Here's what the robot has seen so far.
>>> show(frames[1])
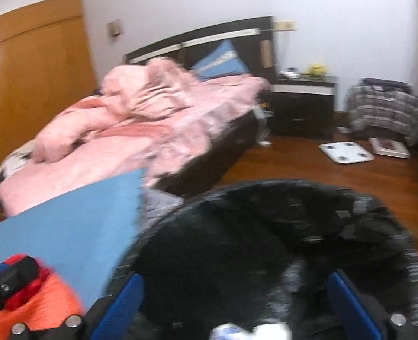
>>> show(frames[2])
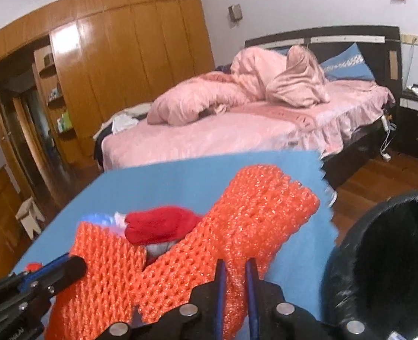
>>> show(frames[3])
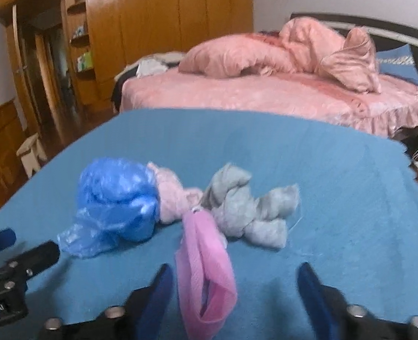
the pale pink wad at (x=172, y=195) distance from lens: 0.2 m
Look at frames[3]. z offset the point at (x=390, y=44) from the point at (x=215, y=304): 1.2 m
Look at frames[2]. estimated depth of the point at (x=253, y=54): 1.3 m
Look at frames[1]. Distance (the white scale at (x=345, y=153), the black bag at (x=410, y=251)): 1.5 m
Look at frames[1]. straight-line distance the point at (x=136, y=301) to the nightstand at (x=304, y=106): 1.8 m
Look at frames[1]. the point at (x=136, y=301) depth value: 0.1 m
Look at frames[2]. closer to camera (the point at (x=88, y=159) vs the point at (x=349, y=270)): the point at (x=349, y=270)
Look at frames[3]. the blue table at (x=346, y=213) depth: 0.2 m
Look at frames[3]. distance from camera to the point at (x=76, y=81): 2.6 m
